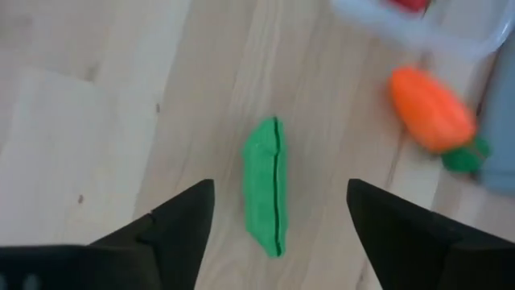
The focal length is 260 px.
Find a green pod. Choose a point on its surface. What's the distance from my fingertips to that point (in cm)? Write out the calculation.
Where the fingertips would meet: pixel (283, 193), depth ≈ 11.0 cm
Green pod: pixel (265, 186), depth ≈ 18.3 cm
Forward = object depth − fingertip depth = 18.3 − 11.0 = 7.3 cm
Right of the fingertips ≈ -0.6 cm
Down from the fingertips ≈ 0.8 cm
Straight-line distance = √(forward² + right² + down²) = √(7.3² + (-0.6)² + 0.8²) = 7.4 cm
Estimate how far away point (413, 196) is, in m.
0.216
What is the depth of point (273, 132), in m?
0.184
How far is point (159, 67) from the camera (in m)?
0.186
